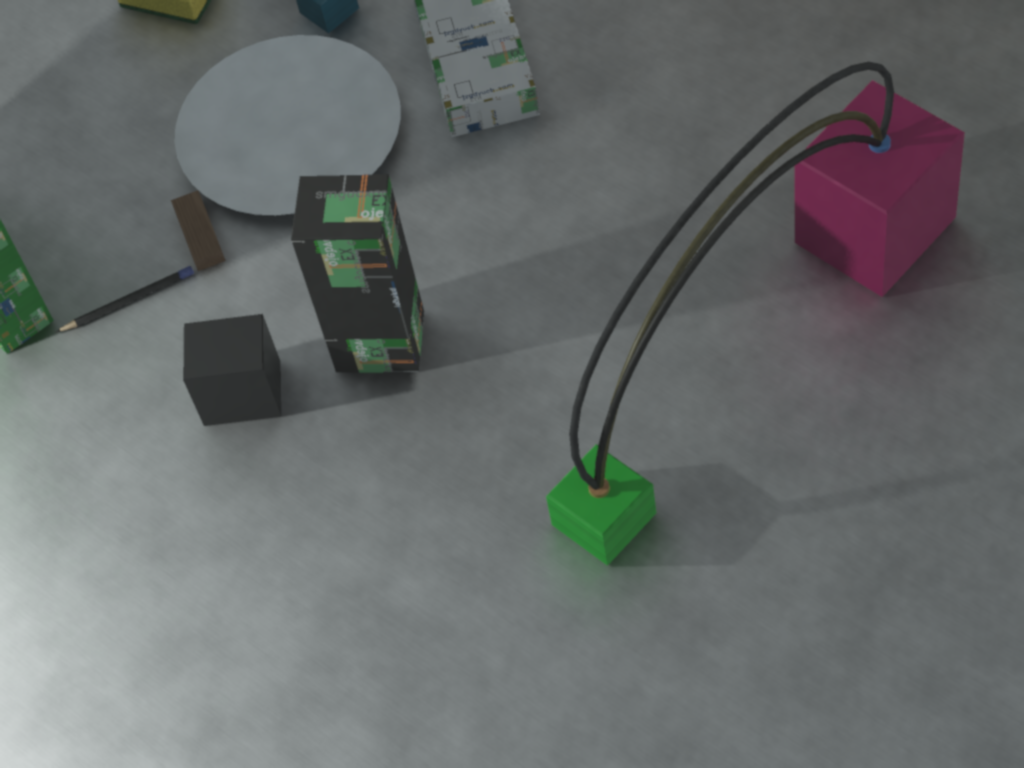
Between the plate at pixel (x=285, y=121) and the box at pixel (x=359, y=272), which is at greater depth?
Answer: The plate
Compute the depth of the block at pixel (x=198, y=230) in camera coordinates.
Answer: 1.96 m
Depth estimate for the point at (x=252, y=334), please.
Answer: 1.82 m
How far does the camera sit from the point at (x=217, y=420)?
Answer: 1.86 m
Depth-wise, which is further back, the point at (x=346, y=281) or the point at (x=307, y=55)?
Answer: The point at (x=307, y=55)
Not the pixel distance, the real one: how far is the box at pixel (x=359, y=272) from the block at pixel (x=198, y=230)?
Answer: 0.27 m
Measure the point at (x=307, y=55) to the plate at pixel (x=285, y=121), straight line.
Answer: 0.08 m
